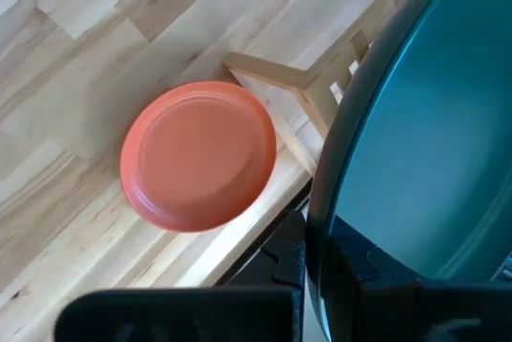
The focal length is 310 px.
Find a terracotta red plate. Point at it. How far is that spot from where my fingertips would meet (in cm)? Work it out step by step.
Where the fingertips would meet: at (311, 223), depth ≈ 10.9 cm
Terracotta red plate: at (198, 157), depth ≈ 39.1 cm
Ahead = object depth - fingertip depth = 39.1 - 10.9 = 28.2 cm
Right of the fingertips ≈ -11.6 cm
Down from the fingertips ≈ -3.6 cm
Total distance = √(ahead² + right² + down²) = √(28.2² + (-11.6)² + (-3.6)²) = 30.7 cm
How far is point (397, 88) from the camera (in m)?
0.115
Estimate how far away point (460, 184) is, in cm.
17.6
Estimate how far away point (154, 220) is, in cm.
36.8
